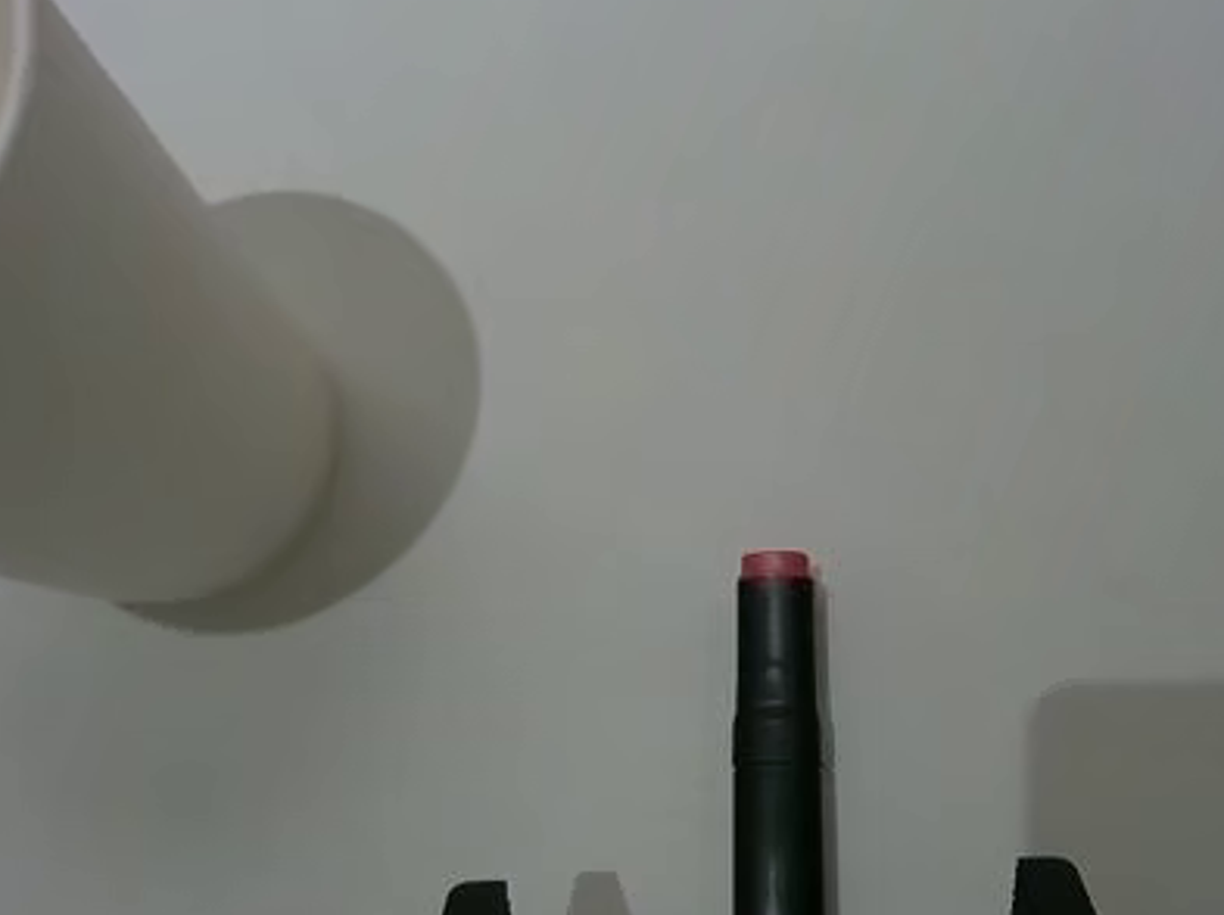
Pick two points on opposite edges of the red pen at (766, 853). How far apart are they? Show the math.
Real span: about 1.5 cm
Endpoints: (732, 854), (825, 853)
Apparent span = sqrt((825 - 732)^2 + (854 - 853)^2) = 93 px
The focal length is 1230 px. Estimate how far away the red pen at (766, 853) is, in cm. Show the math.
Distance = focal length * real span / apparent span = 1230 * 1.5 / 93 = 19.8 cm
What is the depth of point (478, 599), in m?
0.231
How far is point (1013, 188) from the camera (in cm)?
24.2
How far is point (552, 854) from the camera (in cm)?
21.8
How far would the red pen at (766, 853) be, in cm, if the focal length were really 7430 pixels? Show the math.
Distance = focal length * real span / apparent span = 7430 * 1.5 / 93 = 119.8 cm
